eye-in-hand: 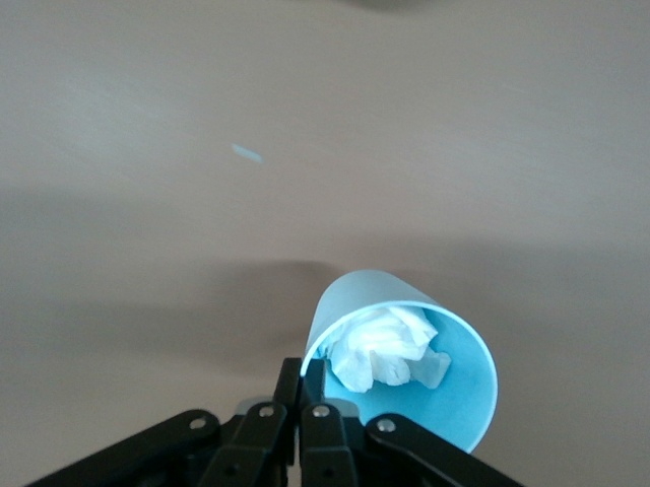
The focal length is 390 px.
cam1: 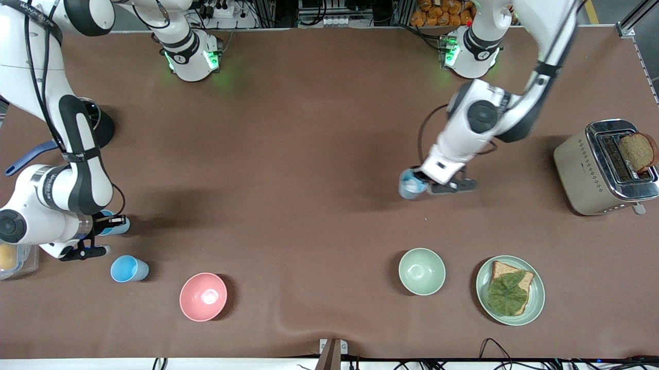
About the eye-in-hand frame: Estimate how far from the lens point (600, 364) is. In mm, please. 282
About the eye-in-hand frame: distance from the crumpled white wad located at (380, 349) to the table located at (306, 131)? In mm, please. 138
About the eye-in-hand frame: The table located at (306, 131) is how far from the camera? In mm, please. 243
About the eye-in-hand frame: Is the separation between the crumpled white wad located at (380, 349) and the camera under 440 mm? yes
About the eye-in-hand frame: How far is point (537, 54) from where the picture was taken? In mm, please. 246
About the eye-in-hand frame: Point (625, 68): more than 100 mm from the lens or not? yes
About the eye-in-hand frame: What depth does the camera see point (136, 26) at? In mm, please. 228
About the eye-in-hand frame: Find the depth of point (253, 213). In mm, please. 249
